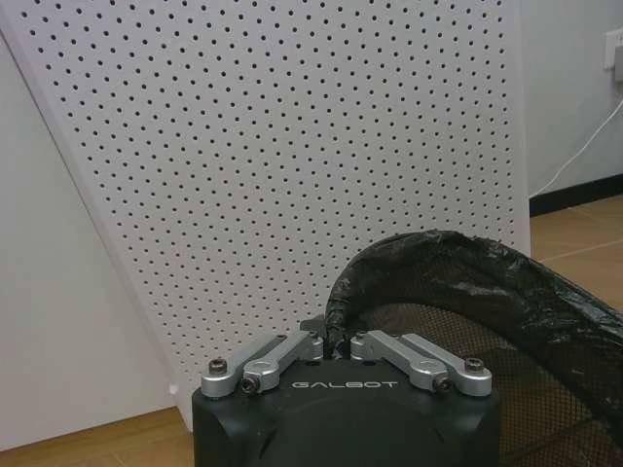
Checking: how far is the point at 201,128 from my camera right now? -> 416 mm
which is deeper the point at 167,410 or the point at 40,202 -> the point at 167,410
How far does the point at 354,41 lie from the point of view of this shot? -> 400 mm
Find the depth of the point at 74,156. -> 413 mm
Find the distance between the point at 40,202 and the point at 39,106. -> 128 mm
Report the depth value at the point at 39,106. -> 400 mm
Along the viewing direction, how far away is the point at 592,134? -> 1015 mm
